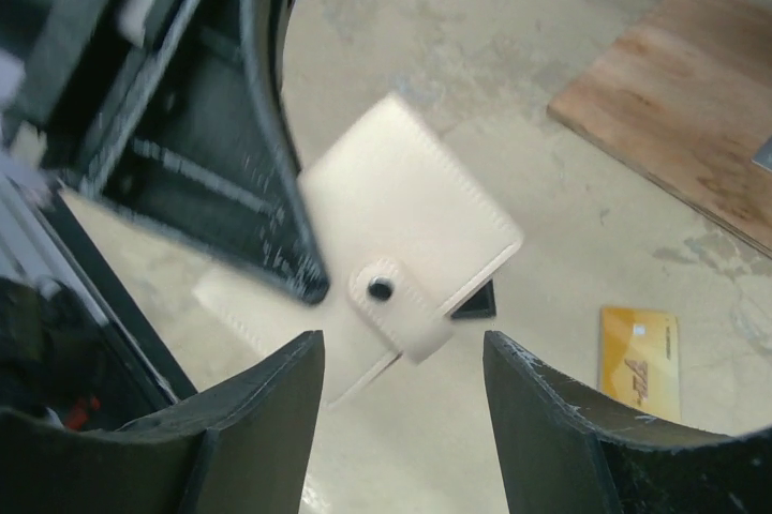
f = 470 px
**Question:** Horizontally, is the gripper to the left or right of the orange-yellow card in the frame?
A: left
B: right
**Answer:** A

**Question:** If a person carried the beige card holder @ (419,236) to the orange-yellow card, would they be moving it farther from the camera or closer to the camera?
A: farther
B: closer
**Answer:** A

**Question:** Taking the beige card holder @ (419,236) as the reference point, is the orange-yellow card to the right or to the left in the picture?
A: left
B: right
**Answer:** B

**Question:** Picture-wise, is the orange-yellow card up or down from the beige card holder @ (419,236)?
A: down
B: up
**Answer:** A

